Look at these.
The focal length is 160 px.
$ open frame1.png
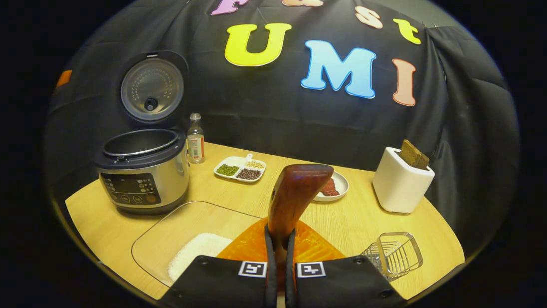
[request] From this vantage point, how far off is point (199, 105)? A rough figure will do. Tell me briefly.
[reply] 76cm or so.
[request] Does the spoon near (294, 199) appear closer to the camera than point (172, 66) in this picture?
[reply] yes
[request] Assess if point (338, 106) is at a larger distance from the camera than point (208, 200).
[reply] yes
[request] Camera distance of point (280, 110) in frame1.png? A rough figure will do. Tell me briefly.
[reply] 74cm from the camera.
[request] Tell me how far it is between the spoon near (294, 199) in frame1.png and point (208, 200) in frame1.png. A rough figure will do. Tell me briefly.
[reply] Just about 36cm.
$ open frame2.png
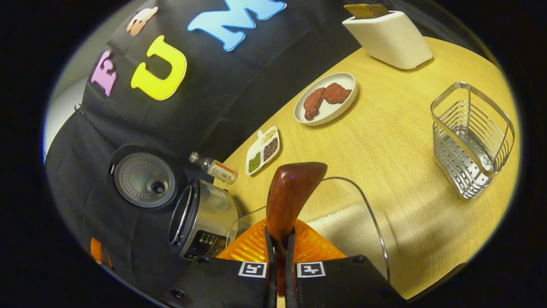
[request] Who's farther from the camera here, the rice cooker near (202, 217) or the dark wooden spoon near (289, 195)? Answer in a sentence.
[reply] The rice cooker is deeper.
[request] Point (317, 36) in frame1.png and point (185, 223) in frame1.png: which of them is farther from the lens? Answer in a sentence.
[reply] Point (317, 36) in frame1.png is more distant.
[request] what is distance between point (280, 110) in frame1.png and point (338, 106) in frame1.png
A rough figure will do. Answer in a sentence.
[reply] They're about 28cm apart.
